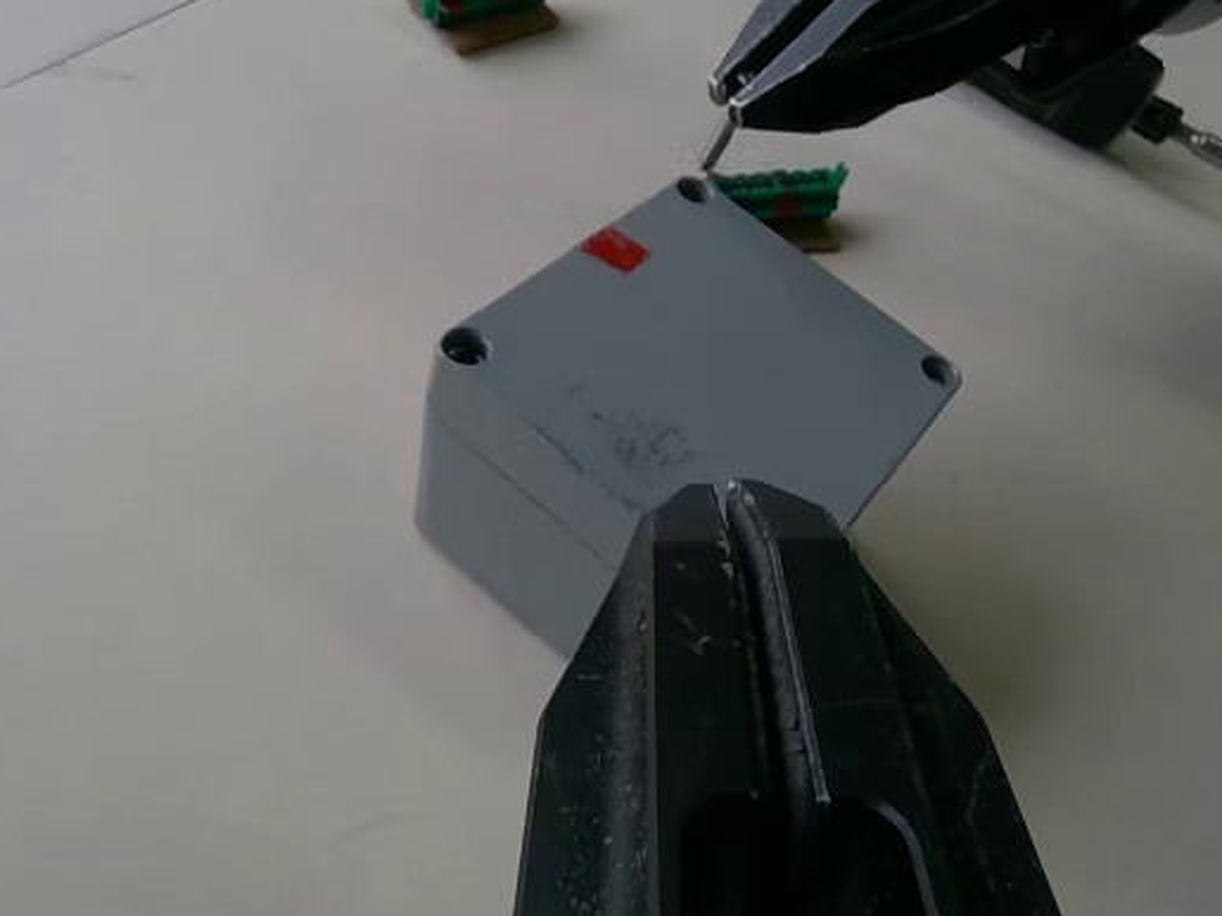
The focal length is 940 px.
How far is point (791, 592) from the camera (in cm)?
7.1
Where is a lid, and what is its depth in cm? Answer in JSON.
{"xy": [694, 340], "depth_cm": 16.8}
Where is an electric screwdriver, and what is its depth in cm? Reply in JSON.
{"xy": [1163, 126], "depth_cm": 35.0}
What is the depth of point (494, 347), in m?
0.156
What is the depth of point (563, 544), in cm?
16.0
